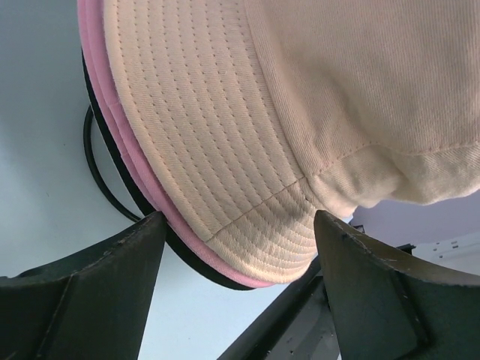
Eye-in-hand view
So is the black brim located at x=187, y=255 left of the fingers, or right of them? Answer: Left.
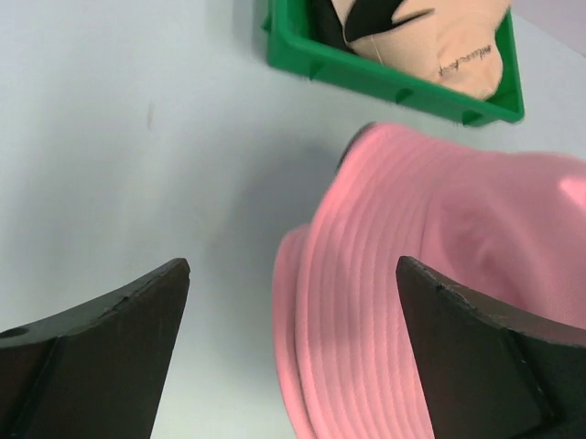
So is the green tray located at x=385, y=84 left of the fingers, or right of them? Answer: Right.
